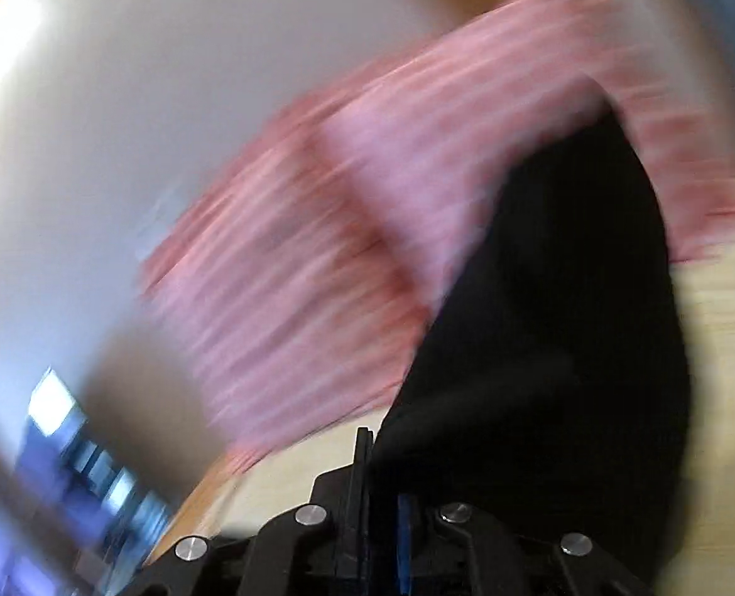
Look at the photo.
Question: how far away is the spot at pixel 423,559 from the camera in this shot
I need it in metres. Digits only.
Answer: 0.06

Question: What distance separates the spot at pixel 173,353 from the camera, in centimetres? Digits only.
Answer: 86

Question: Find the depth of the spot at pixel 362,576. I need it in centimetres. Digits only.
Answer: 6

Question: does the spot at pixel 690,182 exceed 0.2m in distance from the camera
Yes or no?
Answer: Yes.

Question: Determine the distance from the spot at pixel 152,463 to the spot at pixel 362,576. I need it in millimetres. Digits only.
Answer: 1369

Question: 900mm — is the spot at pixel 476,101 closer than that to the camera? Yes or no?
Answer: Yes.

